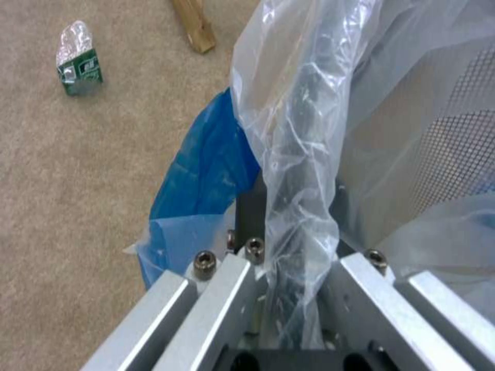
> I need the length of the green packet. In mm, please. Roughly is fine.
Maybe 79 mm.
